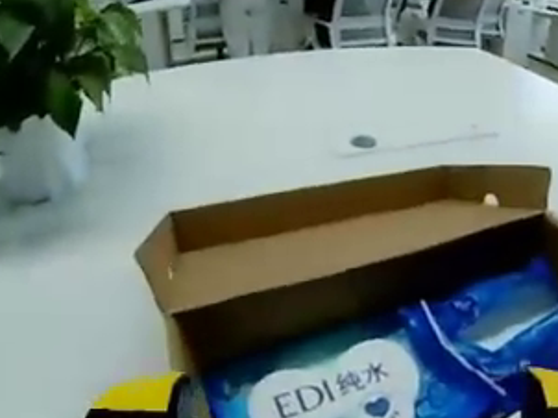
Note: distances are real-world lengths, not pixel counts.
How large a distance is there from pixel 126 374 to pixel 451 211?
32.0 cm

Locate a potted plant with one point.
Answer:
(24,69)

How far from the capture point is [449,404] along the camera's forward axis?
0.20 m

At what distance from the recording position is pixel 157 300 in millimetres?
213

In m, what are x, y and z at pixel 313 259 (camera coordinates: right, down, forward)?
(0.023, 0.035, 0.269)

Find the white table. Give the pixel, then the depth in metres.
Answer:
[217, 145], 0.583 metres

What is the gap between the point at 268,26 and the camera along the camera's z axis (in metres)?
2.72

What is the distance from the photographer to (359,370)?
0.23 metres

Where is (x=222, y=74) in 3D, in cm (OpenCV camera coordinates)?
(-14.2, -31.3, 88.7)

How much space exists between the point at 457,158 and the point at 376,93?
0.28 meters

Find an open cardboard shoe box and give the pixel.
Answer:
[307,248]

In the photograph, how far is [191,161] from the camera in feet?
1.80

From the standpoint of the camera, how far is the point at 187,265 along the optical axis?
0.31 meters

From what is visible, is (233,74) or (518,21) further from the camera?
(518,21)

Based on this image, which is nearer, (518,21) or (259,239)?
(259,239)

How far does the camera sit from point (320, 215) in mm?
383

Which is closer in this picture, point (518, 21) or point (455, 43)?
point (455, 43)

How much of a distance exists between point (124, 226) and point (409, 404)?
360 millimetres

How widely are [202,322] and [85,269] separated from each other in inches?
8.99

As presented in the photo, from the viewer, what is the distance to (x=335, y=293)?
23.9cm

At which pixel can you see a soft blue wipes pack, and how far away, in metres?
[353, 402], 0.215 metres
